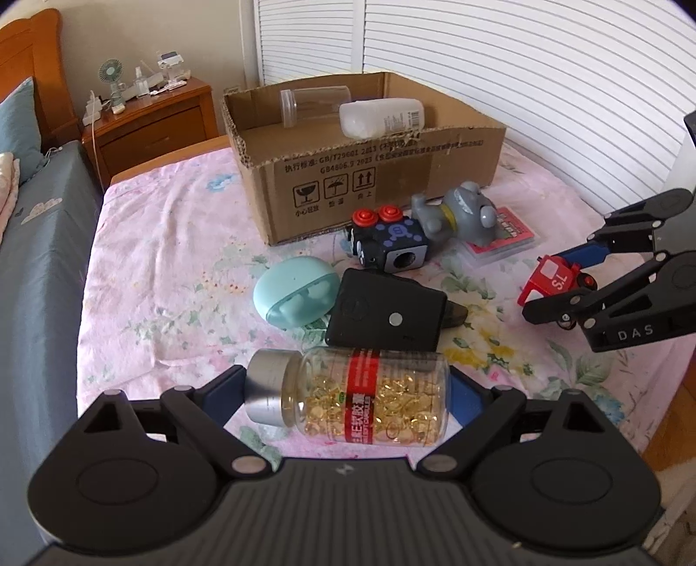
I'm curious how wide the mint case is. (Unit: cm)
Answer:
5.7
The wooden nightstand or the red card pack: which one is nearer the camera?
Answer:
red card pack
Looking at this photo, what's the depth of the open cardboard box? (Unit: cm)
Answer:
25.8
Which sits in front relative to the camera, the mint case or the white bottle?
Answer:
mint case
